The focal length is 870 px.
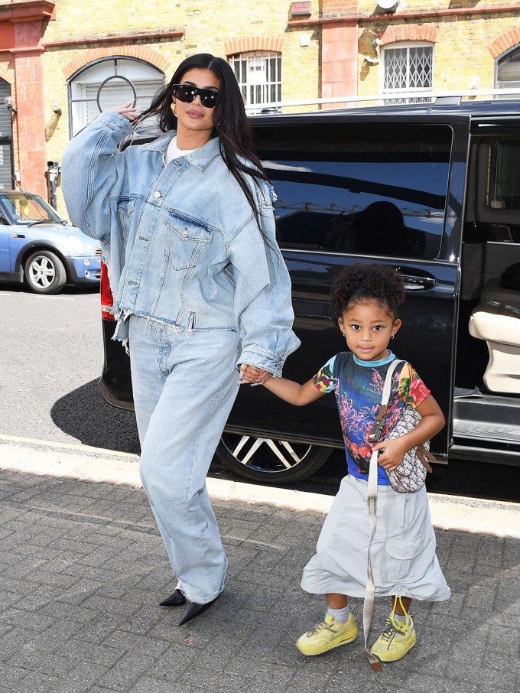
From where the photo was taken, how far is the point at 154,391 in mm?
3125

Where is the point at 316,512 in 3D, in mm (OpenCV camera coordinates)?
(274, 795, 4160)

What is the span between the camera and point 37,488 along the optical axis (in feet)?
14.8

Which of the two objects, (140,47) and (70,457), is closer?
(70,457)

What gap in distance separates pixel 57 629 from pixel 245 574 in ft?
2.62

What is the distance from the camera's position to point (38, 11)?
21.0 m

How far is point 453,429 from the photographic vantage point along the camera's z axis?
418cm

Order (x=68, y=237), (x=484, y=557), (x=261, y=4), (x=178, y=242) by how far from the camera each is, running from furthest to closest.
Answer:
(x=261, y=4)
(x=68, y=237)
(x=484, y=557)
(x=178, y=242)

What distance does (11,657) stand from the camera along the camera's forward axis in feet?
9.60

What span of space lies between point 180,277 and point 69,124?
782 inches

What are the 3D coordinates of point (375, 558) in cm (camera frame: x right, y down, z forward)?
(38, 69, 283)

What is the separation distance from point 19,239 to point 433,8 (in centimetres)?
1027

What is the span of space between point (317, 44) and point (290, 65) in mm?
746

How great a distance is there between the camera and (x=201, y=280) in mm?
2982

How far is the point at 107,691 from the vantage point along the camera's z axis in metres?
2.74

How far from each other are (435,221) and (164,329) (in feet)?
5.75

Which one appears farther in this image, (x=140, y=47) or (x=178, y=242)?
(x=140, y=47)

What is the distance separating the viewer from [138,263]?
3.00 m

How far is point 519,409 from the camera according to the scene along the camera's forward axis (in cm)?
432

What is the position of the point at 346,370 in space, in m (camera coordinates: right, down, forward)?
(0.28, 0.08, 2.86)

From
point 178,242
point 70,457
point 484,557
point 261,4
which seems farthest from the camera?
point 261,4

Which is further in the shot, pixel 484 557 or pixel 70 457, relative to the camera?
pixel 70 457

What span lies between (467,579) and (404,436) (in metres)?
1.05
